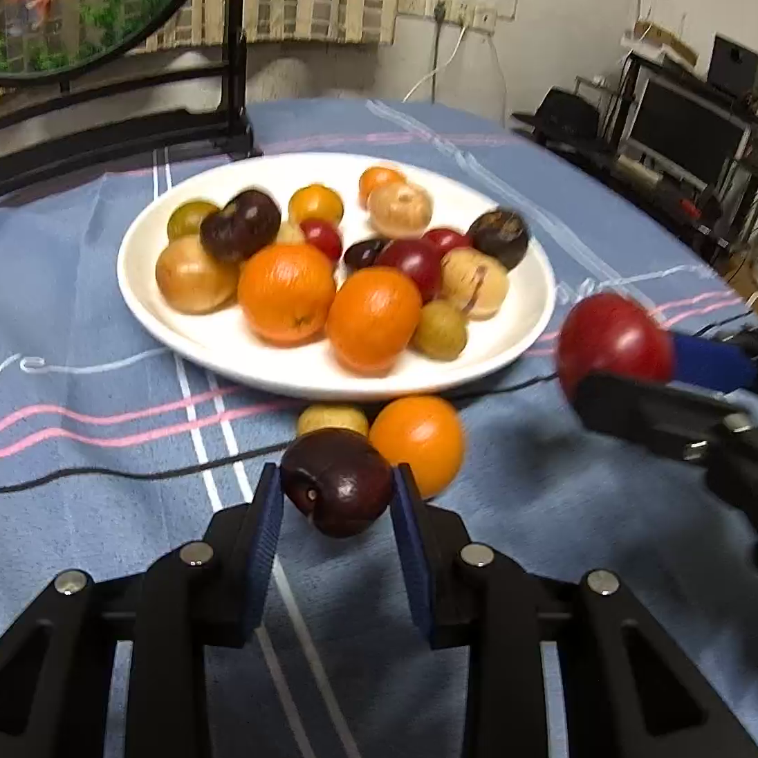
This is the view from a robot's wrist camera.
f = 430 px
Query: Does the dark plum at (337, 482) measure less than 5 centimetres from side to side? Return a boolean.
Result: true
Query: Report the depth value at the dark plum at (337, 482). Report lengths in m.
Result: Around 0.106 metres.
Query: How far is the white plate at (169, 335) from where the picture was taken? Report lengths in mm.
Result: It's about 164 millimetres away.
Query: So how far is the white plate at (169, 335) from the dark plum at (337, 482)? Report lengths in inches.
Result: About 3.9 inches apart.
